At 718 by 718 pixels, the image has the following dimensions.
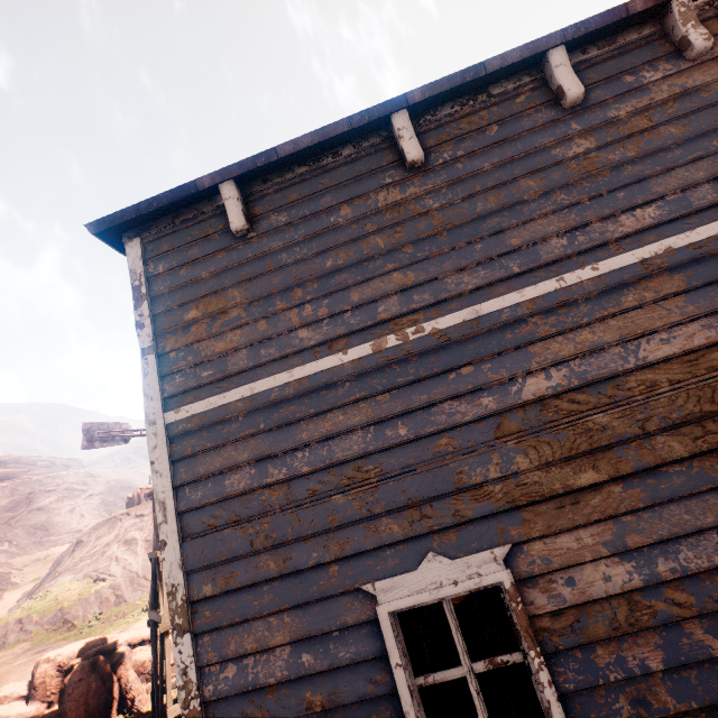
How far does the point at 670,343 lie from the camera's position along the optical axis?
2.60 metres

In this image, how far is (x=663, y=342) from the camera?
2.62m

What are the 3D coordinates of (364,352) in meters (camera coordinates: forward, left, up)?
(2.99, -0.04, 0.05)

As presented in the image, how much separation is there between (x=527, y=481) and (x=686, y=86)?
11.9ft

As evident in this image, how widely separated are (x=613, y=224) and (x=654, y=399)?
142 centimetres

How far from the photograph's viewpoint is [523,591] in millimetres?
2389

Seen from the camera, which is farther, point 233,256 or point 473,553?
point 233,256

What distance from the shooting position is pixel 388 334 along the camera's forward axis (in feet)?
9.83

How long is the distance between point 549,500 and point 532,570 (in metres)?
0.47

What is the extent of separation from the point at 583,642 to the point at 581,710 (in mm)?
371

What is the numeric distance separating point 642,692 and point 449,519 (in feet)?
4.64

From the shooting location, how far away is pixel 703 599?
221 centimetres

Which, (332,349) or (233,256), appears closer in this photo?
(332,349)

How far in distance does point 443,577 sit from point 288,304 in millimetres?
2455

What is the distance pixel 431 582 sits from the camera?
247cm

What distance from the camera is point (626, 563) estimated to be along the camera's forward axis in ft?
7.63

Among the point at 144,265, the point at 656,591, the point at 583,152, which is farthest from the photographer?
the point at 144,265

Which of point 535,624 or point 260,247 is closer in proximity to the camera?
point 535,624

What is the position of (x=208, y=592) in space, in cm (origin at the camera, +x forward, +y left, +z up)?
(273, 115, -178)

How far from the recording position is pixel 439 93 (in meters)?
3.28

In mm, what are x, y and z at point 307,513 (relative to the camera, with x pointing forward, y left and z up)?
(2748, 391, -1181)

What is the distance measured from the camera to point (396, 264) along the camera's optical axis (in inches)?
124

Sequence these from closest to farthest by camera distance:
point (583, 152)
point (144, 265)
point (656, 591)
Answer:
1. point (656, 591)
2. point (583, 152)
3. point (144, 265)
